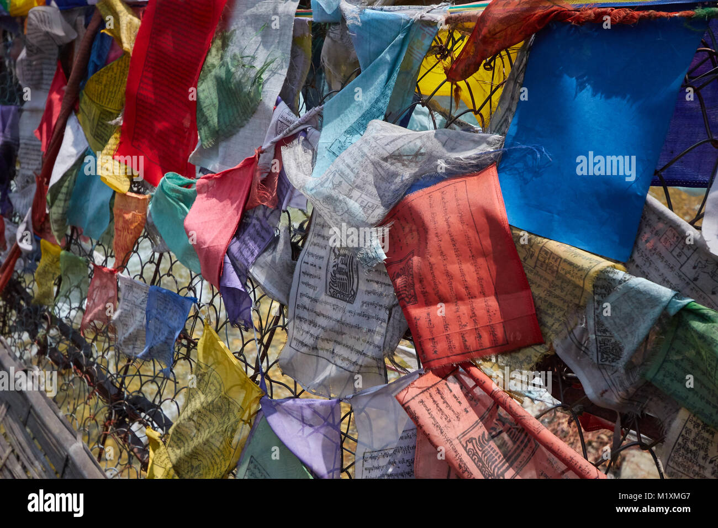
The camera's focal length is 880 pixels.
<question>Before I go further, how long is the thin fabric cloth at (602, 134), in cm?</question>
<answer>I'd guess 28.1 cm.</answer>
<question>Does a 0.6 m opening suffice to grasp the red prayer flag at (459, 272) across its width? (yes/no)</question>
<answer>Yes.</answer>
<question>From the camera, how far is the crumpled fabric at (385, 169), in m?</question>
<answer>About 1.193 m.</answer>
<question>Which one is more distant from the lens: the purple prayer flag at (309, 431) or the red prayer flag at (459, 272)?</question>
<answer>The purple prayer flag, by depth.</answer>
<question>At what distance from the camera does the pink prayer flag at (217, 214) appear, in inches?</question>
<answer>The camera is 56.4 in from the pink prayer flag at (217, 214).</answer>
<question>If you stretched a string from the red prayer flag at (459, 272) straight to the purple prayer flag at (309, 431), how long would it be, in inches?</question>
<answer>Best guess: 15.0 in.</answer>
